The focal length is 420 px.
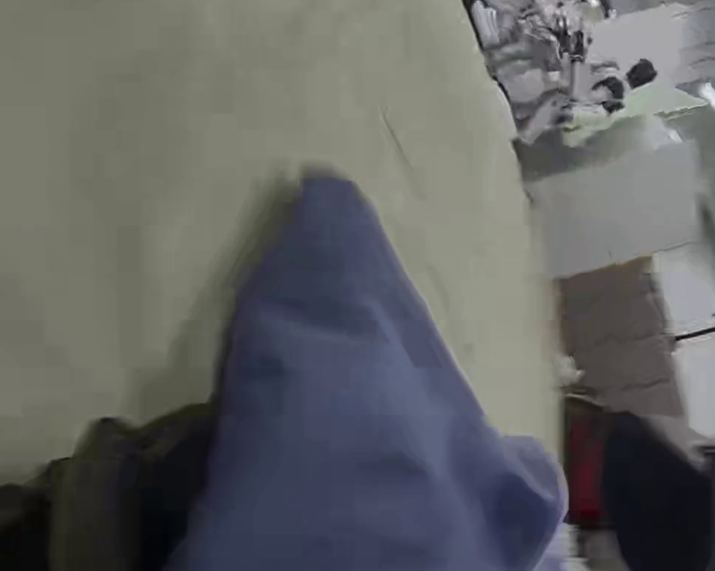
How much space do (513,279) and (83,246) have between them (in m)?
0.574

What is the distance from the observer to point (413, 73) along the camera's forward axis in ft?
1.054

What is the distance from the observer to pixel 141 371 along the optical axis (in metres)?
0.089

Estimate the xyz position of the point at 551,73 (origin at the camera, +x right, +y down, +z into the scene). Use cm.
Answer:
(157.7, -174.6, 293.4)

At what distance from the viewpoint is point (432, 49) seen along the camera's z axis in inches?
16.03

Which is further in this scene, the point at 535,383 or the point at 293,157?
the point at 535,383

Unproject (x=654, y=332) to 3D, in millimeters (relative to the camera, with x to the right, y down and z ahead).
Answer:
(864, 168, 1040)

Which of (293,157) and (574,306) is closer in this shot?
(293,157)

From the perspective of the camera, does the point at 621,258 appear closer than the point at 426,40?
No

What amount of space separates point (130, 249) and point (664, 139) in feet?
12.411

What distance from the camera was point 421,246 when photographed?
10.24 inches

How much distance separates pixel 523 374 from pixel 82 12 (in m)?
0.559

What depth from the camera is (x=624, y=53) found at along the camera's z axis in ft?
14.100

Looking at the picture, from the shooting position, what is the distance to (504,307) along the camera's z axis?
47.1 centimetres

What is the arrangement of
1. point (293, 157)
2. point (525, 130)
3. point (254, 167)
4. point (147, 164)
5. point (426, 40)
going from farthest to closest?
point (525, 130), point (426, 40), point (293, 157), point (254, 167), point (147, 164)

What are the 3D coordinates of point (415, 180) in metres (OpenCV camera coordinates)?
(0.038, -0.070, 0.274)

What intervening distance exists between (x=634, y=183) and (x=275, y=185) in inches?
139.60

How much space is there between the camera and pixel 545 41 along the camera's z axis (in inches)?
112.77

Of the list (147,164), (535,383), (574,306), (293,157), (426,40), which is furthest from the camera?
(574,306)

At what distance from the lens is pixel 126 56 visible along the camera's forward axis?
0.302 ft

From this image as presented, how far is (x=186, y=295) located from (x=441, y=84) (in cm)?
39.4

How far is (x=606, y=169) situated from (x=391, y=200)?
334.3 cm

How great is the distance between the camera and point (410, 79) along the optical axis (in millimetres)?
308
